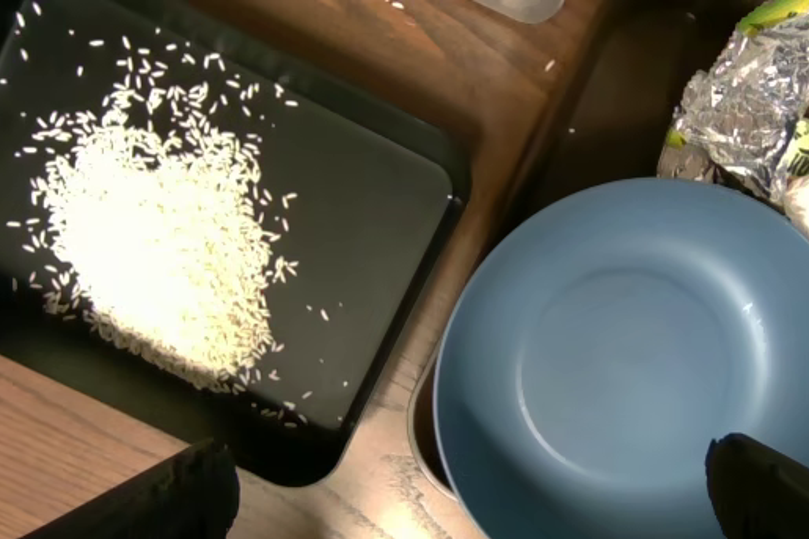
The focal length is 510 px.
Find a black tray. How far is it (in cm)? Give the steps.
Pixel: (373, 167)
Edges: (78, 389), (245, 38)
Apparent size = √((245 - 78)² + (389 - 38)²) = 389 px
Physical size ≈ 19.8 cm
Depth = focal length × physical size / apparent size = 510 × 19.8 / 389 = 26.0 cm
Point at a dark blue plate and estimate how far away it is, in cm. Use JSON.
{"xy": [655, 332], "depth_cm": 27.7}
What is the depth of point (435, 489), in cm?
28.7
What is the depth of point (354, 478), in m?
0.287
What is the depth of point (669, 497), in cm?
28.0
